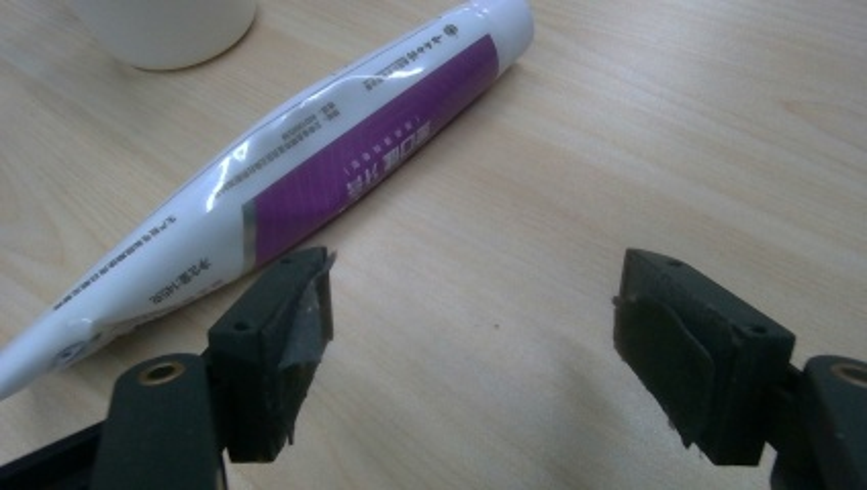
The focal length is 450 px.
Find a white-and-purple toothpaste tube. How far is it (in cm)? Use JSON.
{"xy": [344, 131], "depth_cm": 13.6}
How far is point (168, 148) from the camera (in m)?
0.172
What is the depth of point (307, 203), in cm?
13.3
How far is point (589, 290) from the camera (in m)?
0.133
